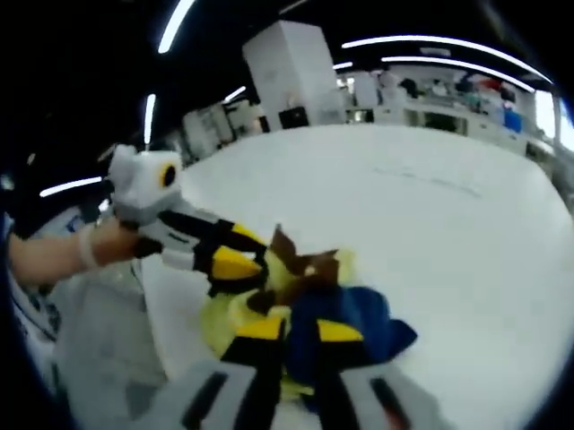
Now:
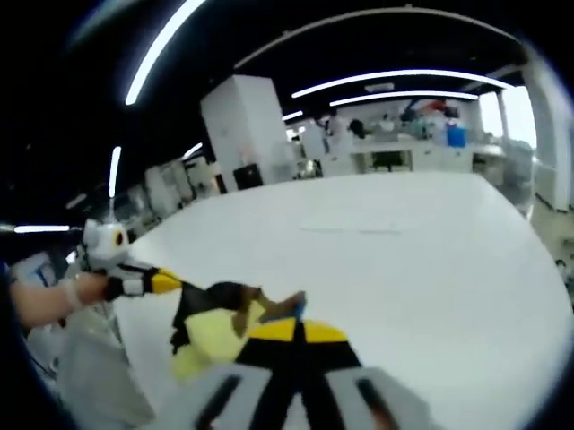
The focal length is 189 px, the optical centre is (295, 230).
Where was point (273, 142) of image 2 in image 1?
[321, 89]
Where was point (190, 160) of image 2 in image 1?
[231, 104]
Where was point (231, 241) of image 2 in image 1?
[282, 172]
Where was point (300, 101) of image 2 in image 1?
[351, 53]
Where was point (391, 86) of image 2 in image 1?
[447, 53]
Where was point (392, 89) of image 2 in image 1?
[447, 55]
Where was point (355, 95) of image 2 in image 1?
[409, 54]
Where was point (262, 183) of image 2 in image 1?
[310, 125]
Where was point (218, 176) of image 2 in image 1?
[262, 118]
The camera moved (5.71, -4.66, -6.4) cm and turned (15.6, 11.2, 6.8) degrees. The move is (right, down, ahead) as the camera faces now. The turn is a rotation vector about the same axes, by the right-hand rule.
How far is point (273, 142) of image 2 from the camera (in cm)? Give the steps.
Same point in image 1: (321, 89)
Lens distortion: too large to triangulate
Depth ≈ 286.4 cm
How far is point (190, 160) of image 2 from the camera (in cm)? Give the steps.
Same point in image 1: (231, 104)
Lens distortion: too large to triangulate
Depth ≈ 504.3 cm
